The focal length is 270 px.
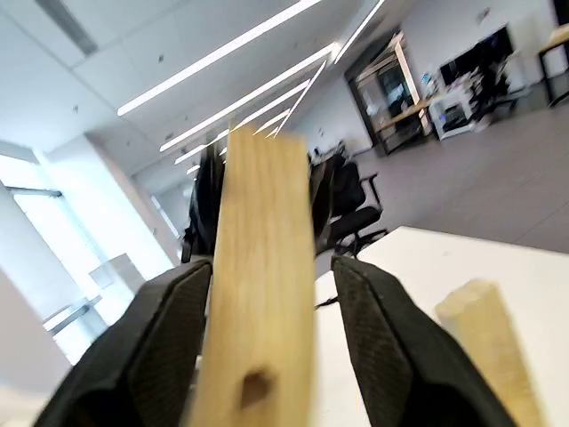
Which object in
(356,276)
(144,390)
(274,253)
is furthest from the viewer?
(274,253)

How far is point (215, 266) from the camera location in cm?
10.7

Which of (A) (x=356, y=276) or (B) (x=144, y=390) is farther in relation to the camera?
(A) (x=356, y=276)

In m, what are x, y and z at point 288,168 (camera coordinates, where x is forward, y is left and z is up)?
(0.139, -0.005, 0.036)

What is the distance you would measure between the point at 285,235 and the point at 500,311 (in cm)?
15.6

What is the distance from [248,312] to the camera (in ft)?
0.332

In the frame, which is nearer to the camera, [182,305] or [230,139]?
[182,305]

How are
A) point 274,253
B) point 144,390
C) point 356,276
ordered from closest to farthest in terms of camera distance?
point 144,390
point 356,276
point 274,253

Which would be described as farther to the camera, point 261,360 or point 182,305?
point 261,360

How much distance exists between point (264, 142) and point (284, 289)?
80mm

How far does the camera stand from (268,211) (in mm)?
124

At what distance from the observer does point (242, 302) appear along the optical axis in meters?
0.102

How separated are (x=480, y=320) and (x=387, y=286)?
0.147 m

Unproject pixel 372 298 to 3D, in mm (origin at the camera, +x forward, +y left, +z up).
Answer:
(67, -23, -15)

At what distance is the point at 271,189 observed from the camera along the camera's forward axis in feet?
0.428

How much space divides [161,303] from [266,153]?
3.86 inches

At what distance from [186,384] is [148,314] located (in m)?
0.025

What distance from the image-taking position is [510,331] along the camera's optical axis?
6.88 inches

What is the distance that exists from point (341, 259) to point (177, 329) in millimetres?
52

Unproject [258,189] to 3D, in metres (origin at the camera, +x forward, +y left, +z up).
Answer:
(0.129, 0.010, 0.024)

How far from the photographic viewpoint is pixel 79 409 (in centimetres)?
4.7

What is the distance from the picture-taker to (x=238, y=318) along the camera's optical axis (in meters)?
0.099

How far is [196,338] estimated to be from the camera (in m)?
0.081
